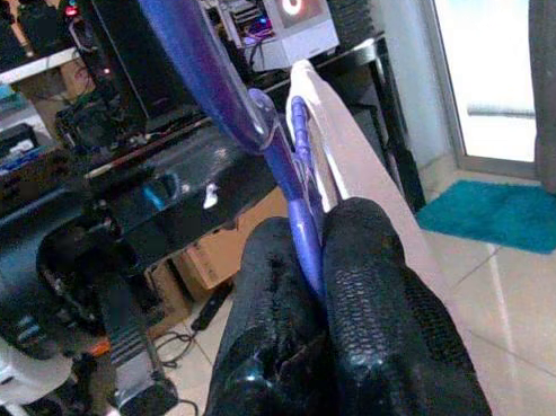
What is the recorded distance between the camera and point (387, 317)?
2.33 inches

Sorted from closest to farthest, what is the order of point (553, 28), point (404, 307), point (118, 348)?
point (404, 307) < point (118, 348) < point (553, 28)

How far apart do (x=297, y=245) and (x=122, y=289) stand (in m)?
0.094

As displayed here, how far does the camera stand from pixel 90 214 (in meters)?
0.147

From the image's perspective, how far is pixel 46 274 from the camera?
14.2 cm

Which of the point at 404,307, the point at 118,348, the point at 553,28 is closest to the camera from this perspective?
the point at 404,307

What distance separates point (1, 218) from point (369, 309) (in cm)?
12.6

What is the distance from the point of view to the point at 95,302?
0.155 meters

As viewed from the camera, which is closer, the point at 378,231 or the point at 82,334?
the point at 378,231

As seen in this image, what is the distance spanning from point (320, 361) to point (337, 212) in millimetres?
30

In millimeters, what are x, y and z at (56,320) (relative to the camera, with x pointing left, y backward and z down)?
(69, -146, 35)

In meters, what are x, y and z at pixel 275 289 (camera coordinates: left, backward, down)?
(0.000, -0.071, 0.013)

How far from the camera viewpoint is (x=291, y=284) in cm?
7.2

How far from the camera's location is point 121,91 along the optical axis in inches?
45.03

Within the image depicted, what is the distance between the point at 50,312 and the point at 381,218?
113 mm

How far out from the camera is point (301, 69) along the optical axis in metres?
0.185

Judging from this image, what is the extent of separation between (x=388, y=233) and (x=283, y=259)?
18mm

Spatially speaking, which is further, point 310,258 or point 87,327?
point 87,327

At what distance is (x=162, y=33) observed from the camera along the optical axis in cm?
6.1

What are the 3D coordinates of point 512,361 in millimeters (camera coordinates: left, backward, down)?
(-525, -1003, 343)

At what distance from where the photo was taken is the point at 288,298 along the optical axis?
6.9 cm
